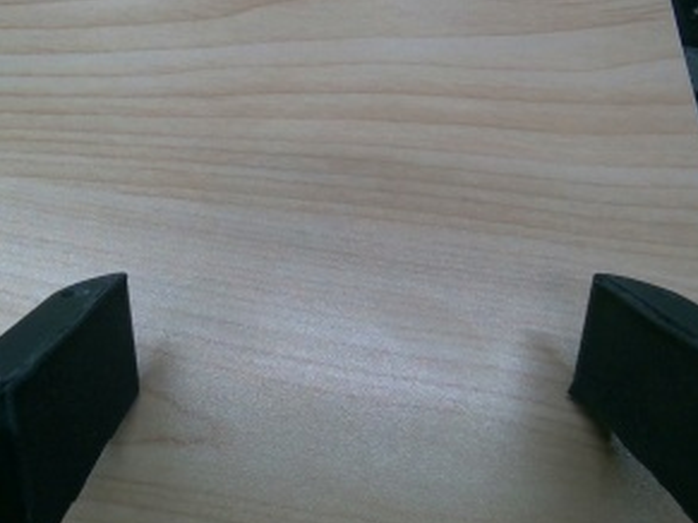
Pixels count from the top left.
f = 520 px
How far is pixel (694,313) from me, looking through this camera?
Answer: In camera coordinates, pixel (694,313) has a depth of 78 mm.
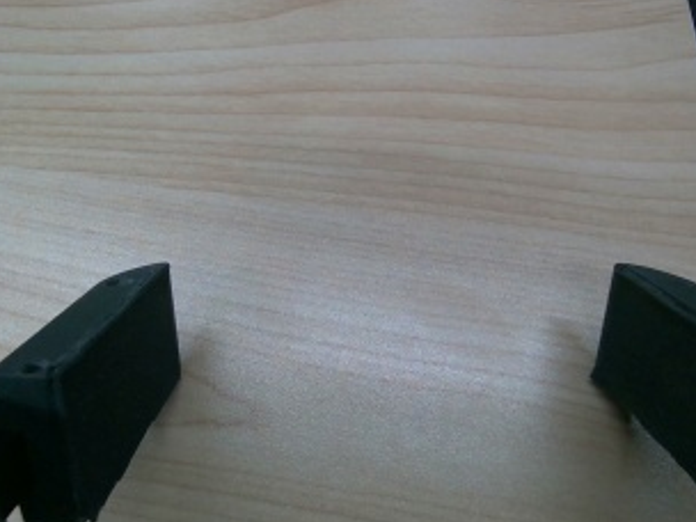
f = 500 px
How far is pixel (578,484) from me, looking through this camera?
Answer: In camera coordinates, pixel (578,484) has a depth of 94 mm.
